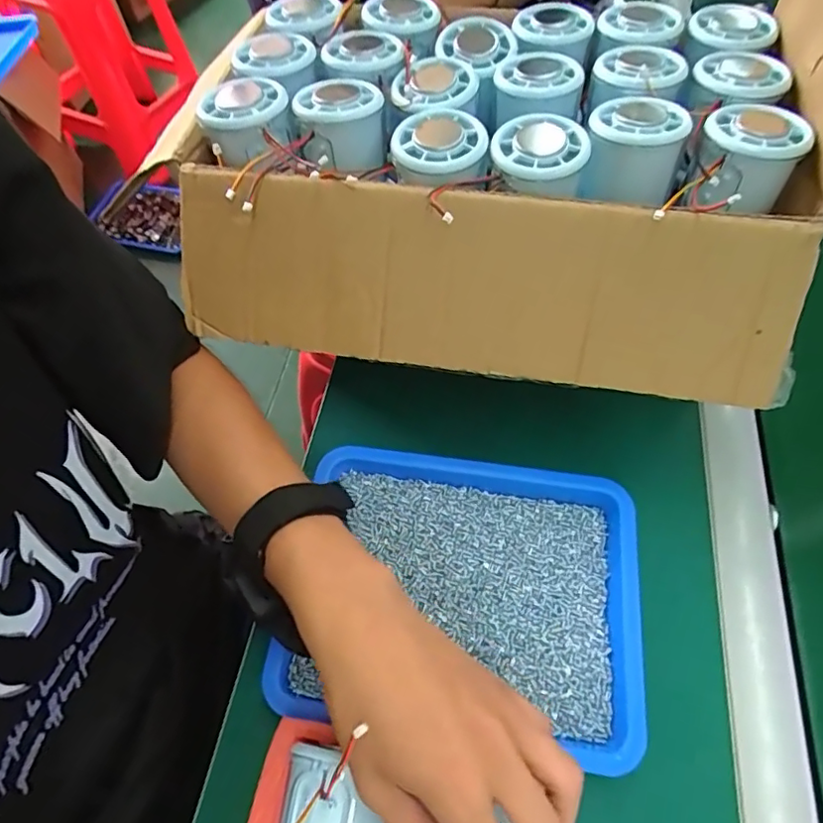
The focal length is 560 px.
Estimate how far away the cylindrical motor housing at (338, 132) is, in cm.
35.8
